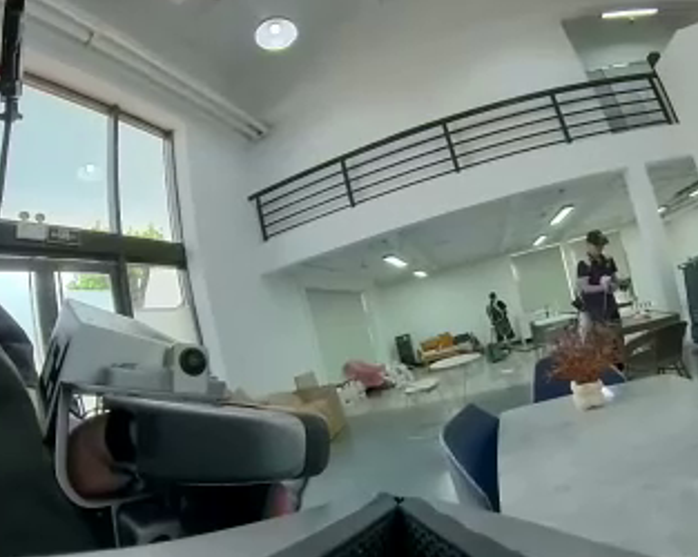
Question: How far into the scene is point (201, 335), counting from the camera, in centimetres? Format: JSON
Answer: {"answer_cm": 412}

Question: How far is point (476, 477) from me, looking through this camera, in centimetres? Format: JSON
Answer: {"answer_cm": 65}

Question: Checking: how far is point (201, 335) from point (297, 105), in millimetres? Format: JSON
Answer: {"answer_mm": 3603}

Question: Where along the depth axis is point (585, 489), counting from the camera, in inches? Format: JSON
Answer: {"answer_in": 17}

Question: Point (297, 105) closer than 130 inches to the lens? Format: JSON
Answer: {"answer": false}

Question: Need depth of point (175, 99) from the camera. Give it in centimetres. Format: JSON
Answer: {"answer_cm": 436}

